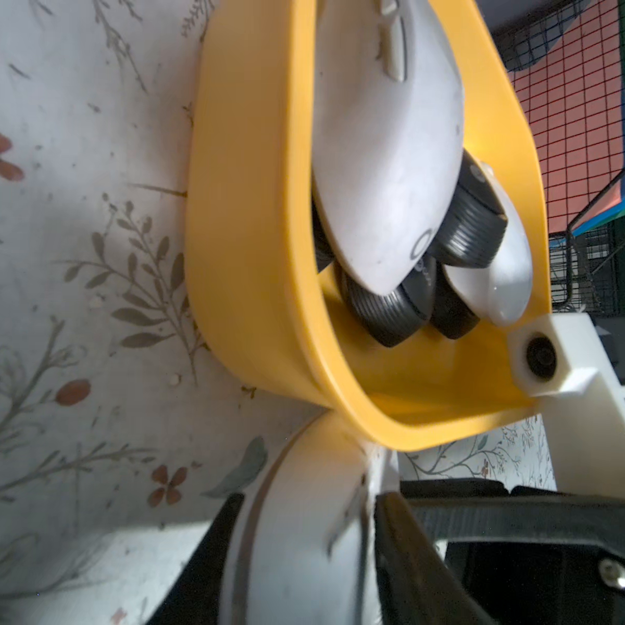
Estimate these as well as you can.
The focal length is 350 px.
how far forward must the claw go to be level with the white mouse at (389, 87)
4.0 cm
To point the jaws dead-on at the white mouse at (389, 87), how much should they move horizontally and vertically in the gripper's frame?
right: 2.0 cm, up: 9.5 cm
